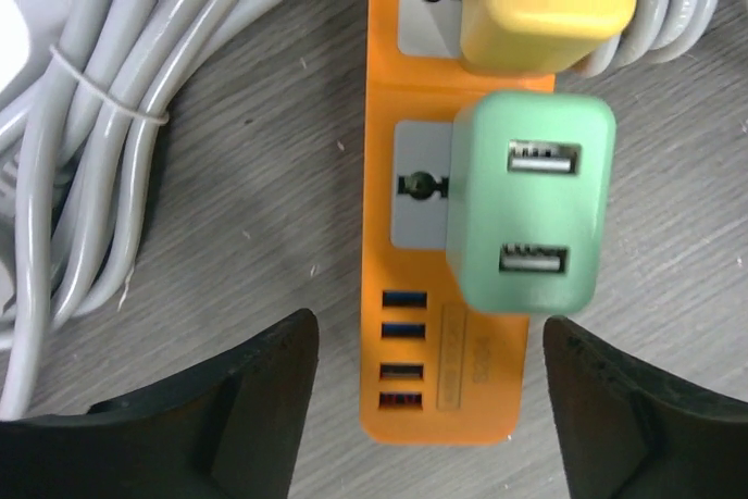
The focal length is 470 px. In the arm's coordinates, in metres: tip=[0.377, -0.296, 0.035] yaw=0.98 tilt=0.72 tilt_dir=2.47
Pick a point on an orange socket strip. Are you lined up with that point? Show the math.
Orange socket strip: at (445, 401)
Going straight down, the gripper lands at: (429, 320)
Gap right in the image ≈ 0.004 m
Gap up in the image ≈ -0.021 m
Image right, in the arm's axes = (cos(yaw), sin(yaw)) = (cos(0.98), sin(0.98)) = (0.557, 0.830)
Image up, in the arm's axes = (-sin(yaw), cos(yaw)) = (-0.830, 0.557)
Move = gap right × image right + gap up × image up = 0.004 × (0.557, 0.830) + (-0.021) × (-0.830, 0.557) = (0.020, -0.008) m
Goal = tip + move = (0.377, -0.296) + (0.020, -0.008) = (0.397, -0.304) m
Length of the move = √(0.020² + (-0.008)²) = 0.022 m
Lined up (within 0.02 m)? 0.022 ≥ 0.02, so no
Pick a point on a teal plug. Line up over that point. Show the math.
Teal plug: at (534, 138)
Going straight down, the gripper lands at: (429, 320)
Gap right in the image ≈ 0.015 m
Gap up in the image ≈ 0.049 m
Image right, in the arm's axes = (cos(yaw), sin(yaw)) = (cos(0.98), sin(0.98)) = (0.557, 0.830)
Image up, in the arm's axes = (-sin(yaw), cos(yaw)) = (-0.830, 0.557)
Move = gap right × image right + gap up × image up = 0.015 × (0.557, 0.830) + 0.049 × (-0.830, 0.557) = (-0.032, 0.040) m
Goal = tip + move = (0.377, -0.296) + (-0.032, 0.040) = (0.345, -0.256) m
Length of the move = √((-0.032)² + 0.040²) = 0.051 m
Lined up to begin with (within 0.02 m)? 0.051 ≥ 0.02, so no
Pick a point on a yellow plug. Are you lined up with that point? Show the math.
Yellow plug: at (524, 37)
Going straight down, the gripper lands at: (429, 320)
Gap right in the image ≈ 0.015 m
Gap up in the image ≈ 0.068 m
Image right, in the arm's axes = (cos(yaw), sin(yaw)) = (cos(0.98), sin(0.98)) = (0.557, 0.830)
Image up, in the arm's axes = (-sin(yaw), cos(yaw)) = (-0.830, 0.557)
Move = gap right × image right + gap up × image up = 0.015 × (0.557, 0.830) + 0.068 × (-0.830, 0.557) = (-0.048, 0.050) m
Goal = tip + move = (0.377, -0.296) + (-0.048, 0.050) = (0.329, -0.246) m
Length of the move = √((-0.048)² + 0.050²) = 0.069 m
Lined up (within 0.02 m)? 0.069 ≥ 0.02, so no
